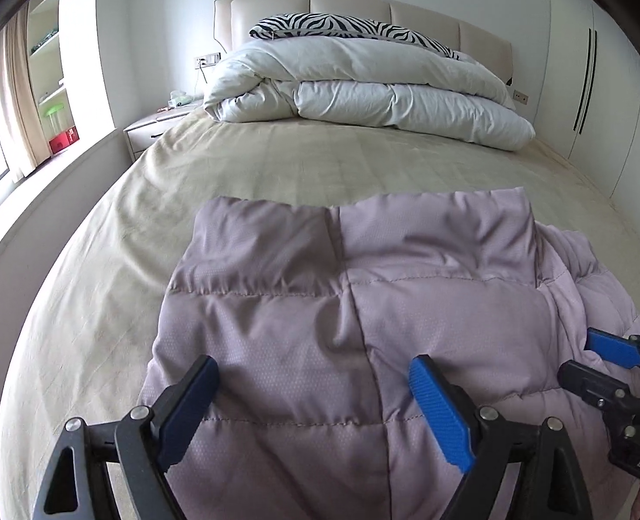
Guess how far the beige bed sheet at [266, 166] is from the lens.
about 410 mm

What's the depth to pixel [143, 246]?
about 255 mm

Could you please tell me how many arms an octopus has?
An octopus has eight arms.

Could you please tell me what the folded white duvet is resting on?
The folded white duvet is resting on the bed.

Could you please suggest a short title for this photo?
Robot grippers at a bed

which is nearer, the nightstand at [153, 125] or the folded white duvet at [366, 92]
the folded white duvet

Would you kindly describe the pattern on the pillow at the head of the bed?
It has black and white zebra-like stripes.

